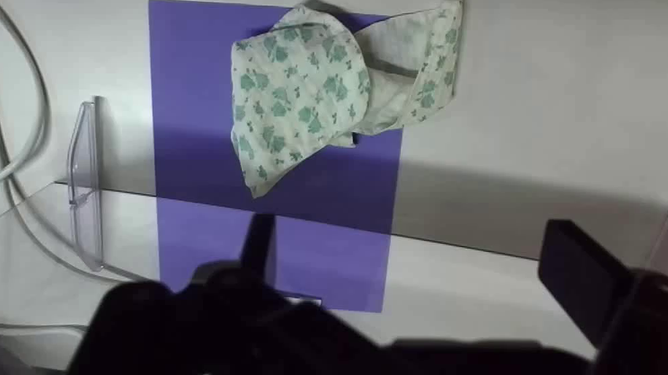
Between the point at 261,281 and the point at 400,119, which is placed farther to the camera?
the point at 400,119

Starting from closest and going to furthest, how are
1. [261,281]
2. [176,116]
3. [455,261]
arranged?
[261,281], [176,116], [455,261]

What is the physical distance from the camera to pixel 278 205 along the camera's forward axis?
1.753ft

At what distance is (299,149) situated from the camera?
471 mm

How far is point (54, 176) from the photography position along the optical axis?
53.2cm

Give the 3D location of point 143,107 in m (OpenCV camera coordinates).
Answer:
(-0.197, -0.083, 0.504)

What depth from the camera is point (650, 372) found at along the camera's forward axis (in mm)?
83

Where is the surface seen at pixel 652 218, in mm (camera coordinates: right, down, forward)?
(333, 32, 529)

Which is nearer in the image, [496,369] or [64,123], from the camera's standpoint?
[496,369]

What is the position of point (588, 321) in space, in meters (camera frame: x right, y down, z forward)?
(0.069, 0.036, 0.137)

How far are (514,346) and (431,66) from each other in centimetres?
38.5

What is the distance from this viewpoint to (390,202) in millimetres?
530

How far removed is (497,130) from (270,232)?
40.9 centimetres

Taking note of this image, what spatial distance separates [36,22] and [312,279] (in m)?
0.389

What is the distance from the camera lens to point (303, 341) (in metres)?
0.088

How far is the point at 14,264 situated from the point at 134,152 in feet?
0.692

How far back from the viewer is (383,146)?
0.510m

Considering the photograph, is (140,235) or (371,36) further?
(140,235)

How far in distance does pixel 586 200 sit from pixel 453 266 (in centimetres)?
15.2

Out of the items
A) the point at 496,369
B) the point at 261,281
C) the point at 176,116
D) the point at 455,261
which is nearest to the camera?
the point at 496,369

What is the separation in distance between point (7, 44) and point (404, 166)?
1.380 ft

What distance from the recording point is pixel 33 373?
62.2 centimetres

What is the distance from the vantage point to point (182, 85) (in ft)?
1.625
